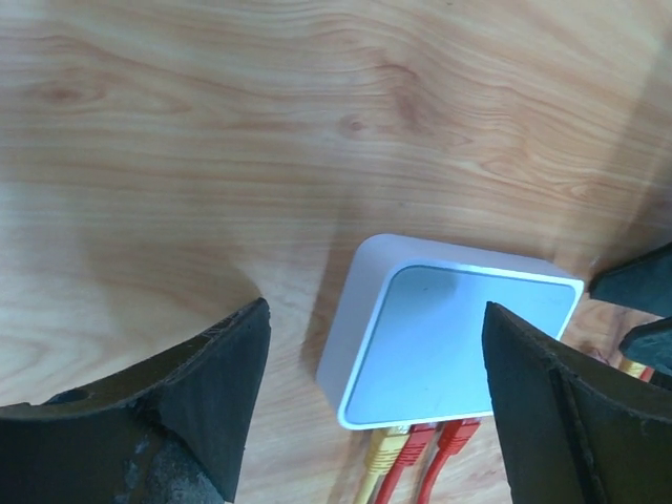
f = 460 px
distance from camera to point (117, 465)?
~6.4 centimeters
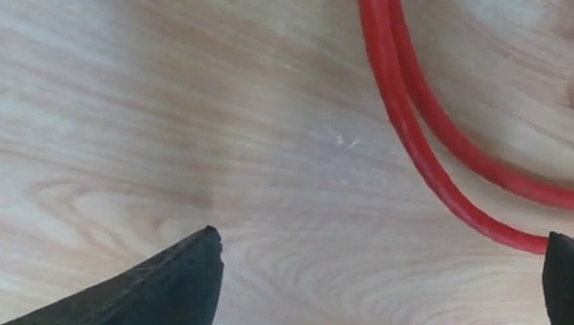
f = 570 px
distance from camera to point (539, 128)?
~15.5 centimeters
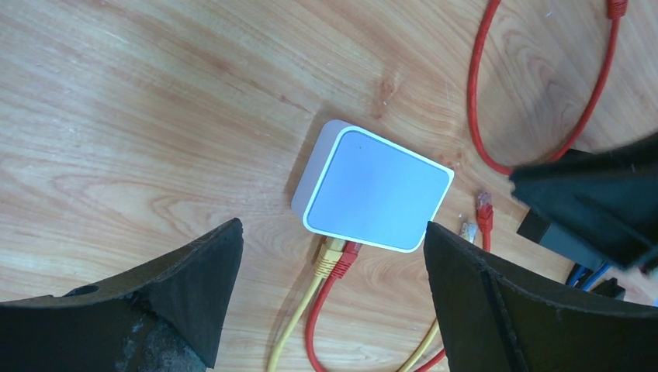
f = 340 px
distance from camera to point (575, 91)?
~30.9 centimeters
